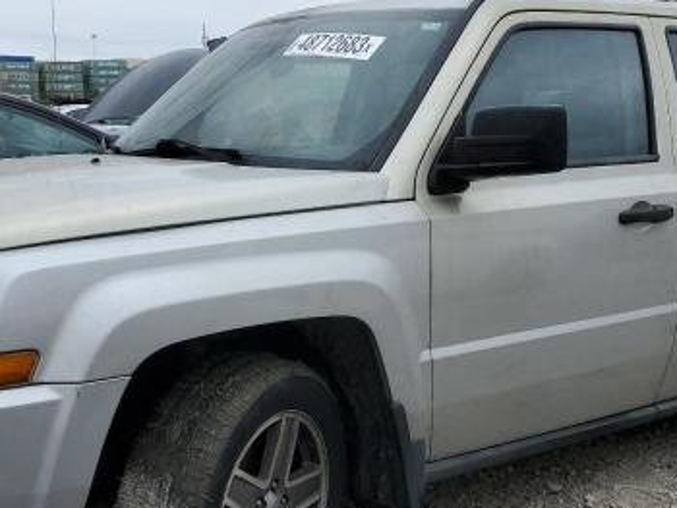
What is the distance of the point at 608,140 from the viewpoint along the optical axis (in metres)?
3.68

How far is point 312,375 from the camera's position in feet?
9.17

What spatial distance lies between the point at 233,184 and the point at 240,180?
2.4 inches

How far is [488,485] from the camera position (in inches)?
158

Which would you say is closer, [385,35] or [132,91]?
[385,35]

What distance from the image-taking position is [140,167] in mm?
3117

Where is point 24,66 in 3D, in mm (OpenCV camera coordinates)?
(-11704, -6962, 40566)

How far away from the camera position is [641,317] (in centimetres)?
368

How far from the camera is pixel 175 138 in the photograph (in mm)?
3530

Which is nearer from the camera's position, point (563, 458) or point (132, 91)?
point (563, 458)

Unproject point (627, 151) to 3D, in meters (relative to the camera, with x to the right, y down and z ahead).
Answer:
(0.98, -0.35, 3.73)

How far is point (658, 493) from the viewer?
4005 mm

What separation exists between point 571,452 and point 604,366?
917 millimetres

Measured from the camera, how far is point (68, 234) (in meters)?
2.38

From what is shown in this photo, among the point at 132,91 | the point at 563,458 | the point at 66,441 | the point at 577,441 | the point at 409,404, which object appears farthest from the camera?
the point at 132,91

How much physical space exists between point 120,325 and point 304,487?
2.64 feet

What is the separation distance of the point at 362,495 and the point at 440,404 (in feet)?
1.12

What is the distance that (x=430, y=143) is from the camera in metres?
3.06

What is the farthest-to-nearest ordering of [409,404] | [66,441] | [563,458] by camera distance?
[563,458]
[409,404]
[66,441]

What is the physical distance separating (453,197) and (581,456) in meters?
1.73

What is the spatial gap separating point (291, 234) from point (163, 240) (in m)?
0.36

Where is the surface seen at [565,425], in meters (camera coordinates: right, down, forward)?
(0.75, 0.57, 3.57)

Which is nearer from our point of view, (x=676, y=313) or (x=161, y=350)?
(x=161, y=350)
